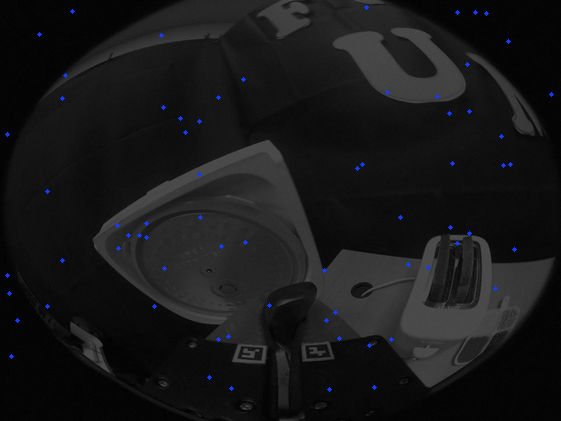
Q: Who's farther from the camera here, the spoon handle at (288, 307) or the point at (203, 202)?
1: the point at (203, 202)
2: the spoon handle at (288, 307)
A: 1: the point at (203, 202)
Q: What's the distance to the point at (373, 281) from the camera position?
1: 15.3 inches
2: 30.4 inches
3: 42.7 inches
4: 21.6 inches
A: 1: 15.3 inches
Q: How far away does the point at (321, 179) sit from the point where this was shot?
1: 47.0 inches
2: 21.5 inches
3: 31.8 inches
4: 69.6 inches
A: 2: 21.5 inches
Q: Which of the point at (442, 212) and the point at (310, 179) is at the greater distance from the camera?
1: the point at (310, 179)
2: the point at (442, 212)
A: 1: the point at (310, 179)
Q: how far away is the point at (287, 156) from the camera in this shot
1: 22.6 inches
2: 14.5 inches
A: 1: 22.6 inches
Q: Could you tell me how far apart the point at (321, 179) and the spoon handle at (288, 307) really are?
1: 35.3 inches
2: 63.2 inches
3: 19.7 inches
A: 3: 19.7 inches
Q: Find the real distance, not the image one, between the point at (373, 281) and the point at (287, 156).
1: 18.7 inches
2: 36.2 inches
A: 1: 18.7 inches
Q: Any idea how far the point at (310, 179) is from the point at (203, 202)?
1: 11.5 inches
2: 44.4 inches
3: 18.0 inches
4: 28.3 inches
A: 3: 18.0 inches
